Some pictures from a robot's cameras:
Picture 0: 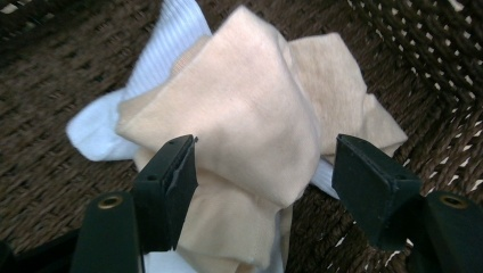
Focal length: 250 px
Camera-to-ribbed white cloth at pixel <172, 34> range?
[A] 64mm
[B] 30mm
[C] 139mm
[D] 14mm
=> C
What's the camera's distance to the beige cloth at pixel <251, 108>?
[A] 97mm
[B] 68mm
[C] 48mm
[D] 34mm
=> A
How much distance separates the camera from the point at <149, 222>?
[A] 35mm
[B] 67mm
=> B
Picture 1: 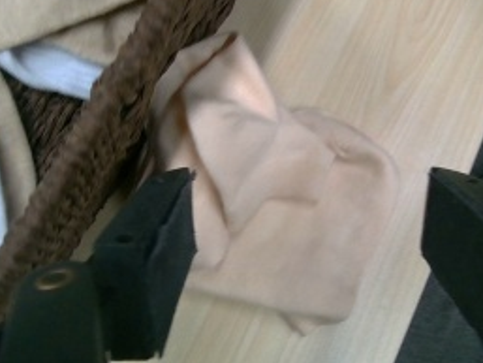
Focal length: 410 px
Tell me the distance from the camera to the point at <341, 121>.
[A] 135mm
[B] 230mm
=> B
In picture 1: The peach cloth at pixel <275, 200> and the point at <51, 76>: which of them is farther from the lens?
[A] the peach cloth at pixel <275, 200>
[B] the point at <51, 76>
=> A
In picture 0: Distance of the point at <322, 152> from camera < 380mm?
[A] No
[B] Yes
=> B
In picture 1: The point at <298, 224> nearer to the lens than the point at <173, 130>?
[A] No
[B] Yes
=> A
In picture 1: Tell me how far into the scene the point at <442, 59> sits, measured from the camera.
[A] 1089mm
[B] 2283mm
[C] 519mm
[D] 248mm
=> D
